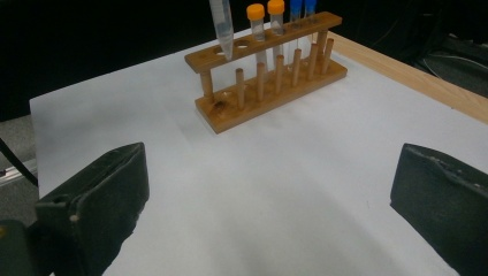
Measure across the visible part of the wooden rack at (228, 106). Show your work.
True size ≈ 19.5 cm
Edge pixels: (204, 93), (331, 51)
Size in the image = √((331 − 204)² + (93 − 51)²) = 134 px
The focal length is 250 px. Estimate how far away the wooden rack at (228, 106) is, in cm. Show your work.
Depth = focal length × true size ÷ size in the image = 250 × 19.5 ÷ 134 = 36.4 cm
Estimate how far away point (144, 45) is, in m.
0.970
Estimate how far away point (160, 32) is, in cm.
95.6
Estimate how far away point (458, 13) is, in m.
1.483
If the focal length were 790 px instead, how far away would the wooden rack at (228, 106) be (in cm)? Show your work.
Depth = focal length × true size ÷ size in the image = 790 × 19.5 ÷ 134 = 115.0 cm
